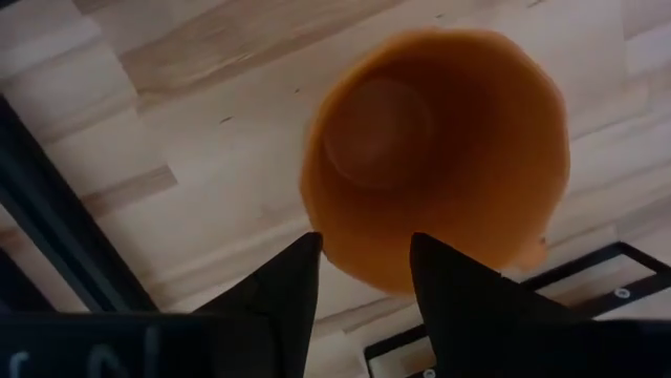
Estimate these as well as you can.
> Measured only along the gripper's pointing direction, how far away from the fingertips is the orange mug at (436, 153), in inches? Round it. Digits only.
3
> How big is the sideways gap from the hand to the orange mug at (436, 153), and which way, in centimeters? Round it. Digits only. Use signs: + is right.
+4
